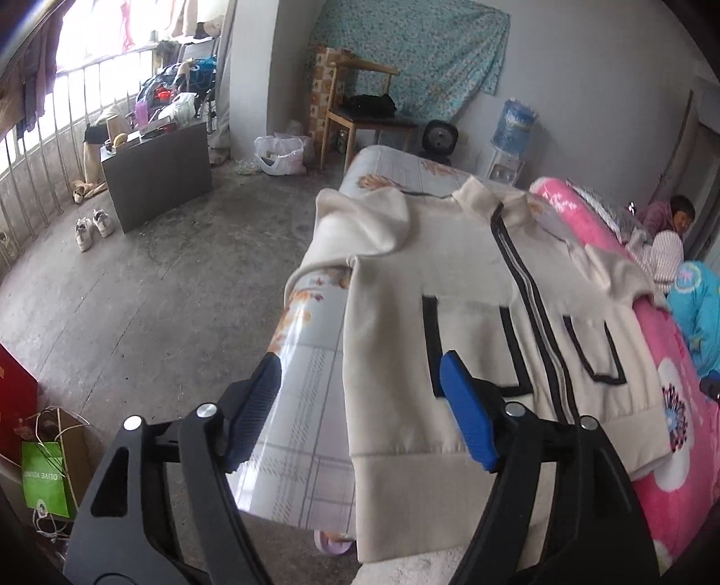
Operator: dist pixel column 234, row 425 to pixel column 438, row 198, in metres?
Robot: Approx. 0.51m.
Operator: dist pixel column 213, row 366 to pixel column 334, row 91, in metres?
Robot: Approx. 1.59m.
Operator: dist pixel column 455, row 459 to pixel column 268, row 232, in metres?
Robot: Approx. 1.12m.
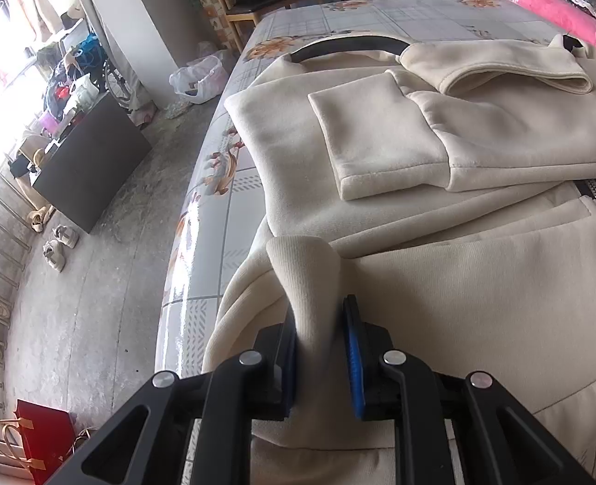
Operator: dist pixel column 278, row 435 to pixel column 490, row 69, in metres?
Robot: Approx. 0.27m.
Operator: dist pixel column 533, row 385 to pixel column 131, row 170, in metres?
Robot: Approx. 1.51m.
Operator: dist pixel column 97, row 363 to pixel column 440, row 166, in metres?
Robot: Approx. 1.12m.
